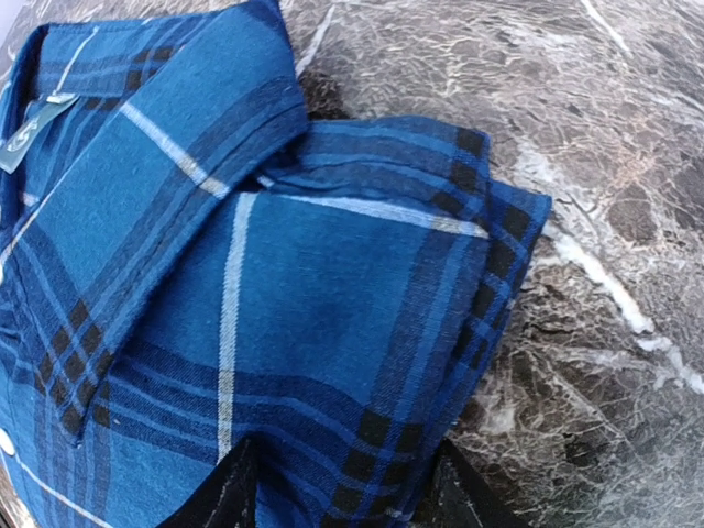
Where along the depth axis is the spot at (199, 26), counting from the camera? 9.4 cm
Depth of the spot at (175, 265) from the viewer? 7.8 cm
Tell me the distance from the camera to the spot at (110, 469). 9.1 cm
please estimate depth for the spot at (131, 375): 9.0 cm
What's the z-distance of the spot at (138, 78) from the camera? 9.8 cm
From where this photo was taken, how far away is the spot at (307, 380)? 8.2 cm
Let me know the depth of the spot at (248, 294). 8.1 cm
